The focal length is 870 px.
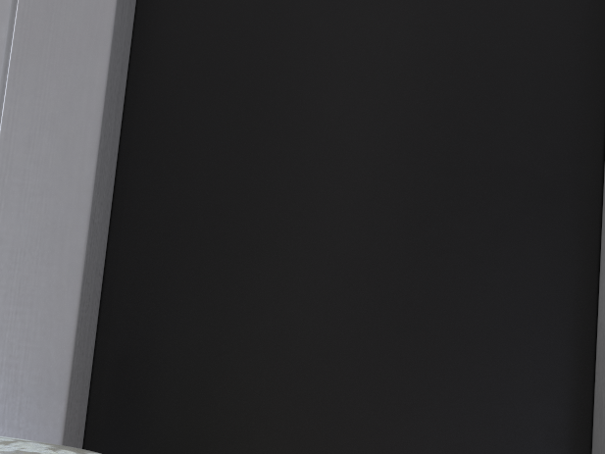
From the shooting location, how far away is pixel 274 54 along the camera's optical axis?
5.61 feet

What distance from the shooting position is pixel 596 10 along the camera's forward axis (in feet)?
5.59

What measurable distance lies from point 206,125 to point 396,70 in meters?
0.39

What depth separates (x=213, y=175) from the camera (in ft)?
5.50

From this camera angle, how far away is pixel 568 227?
1.64 metres

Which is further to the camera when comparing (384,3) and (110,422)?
(384,3)

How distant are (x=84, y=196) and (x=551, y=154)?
2.87 feet

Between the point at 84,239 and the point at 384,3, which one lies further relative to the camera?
the point at 384,3

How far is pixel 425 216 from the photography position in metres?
1.65

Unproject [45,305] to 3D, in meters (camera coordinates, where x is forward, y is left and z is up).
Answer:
(1.51, 0.44, -0.14)

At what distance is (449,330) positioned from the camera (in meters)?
1.62

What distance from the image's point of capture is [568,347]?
1608 millimetres

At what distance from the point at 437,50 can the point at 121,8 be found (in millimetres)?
608

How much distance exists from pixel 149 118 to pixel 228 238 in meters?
0.28

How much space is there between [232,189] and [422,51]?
0.46 metres

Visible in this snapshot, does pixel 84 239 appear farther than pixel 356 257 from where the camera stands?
No

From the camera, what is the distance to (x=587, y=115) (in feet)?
5.49

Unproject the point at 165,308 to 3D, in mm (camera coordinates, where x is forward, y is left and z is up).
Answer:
(1642, 258, -153)

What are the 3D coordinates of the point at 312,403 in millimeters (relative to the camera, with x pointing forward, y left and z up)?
(1608, -18, -328)

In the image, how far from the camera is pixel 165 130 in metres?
1.69

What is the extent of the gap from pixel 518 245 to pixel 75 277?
81cm
